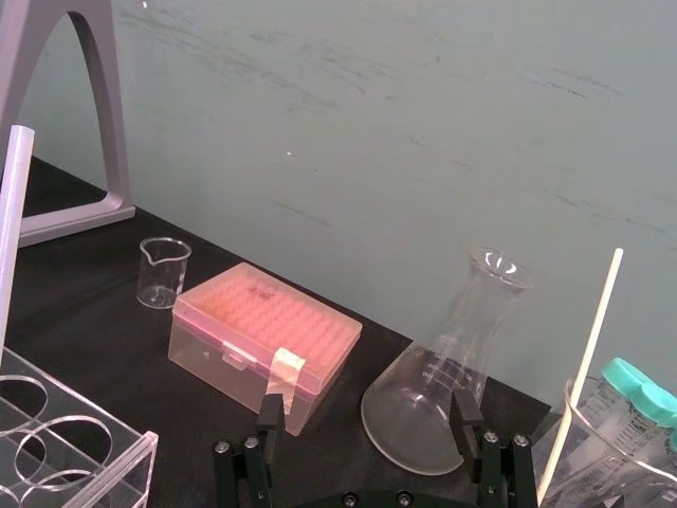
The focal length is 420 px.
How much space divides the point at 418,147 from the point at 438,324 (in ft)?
1.33

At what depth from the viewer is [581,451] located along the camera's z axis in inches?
9.82

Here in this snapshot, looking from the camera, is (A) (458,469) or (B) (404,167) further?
(B) (404,167)

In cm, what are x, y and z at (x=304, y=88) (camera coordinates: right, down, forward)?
(-6.0, -26.7, 64.3)

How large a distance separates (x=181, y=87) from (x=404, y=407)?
0.67m

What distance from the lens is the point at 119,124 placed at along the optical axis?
39.4cm

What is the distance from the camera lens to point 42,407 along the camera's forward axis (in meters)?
0.24

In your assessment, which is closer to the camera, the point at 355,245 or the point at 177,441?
the point at 177,441

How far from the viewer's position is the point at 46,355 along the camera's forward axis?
273 millimetres

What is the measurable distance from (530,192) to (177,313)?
0.51 meters

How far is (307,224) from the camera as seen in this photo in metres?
0.72

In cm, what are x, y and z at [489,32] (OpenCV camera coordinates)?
(19.2, -29.9, 54.1)

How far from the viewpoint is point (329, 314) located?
326 mm

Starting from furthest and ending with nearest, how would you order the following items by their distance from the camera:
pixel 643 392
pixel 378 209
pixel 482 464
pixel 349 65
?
pixel 378 209 > pixel 349 65 > pixel 643 392 > pixel 482 464

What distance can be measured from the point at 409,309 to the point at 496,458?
572 mm

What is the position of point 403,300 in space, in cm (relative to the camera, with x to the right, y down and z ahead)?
(10.3, 6.7, 70.9)

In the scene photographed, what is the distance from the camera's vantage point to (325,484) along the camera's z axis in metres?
0.26

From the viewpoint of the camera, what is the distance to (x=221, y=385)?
28.8 cm

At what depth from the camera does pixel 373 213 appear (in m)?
0.67

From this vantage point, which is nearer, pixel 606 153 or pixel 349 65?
pixel 606 153

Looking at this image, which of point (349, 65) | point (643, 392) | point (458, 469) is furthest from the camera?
point (349, 65)

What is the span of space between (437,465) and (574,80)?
501 millimetres
